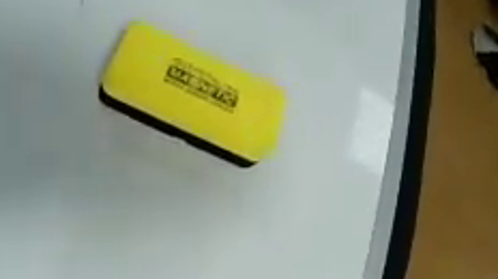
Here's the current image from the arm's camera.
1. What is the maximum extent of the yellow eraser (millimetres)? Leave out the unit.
108
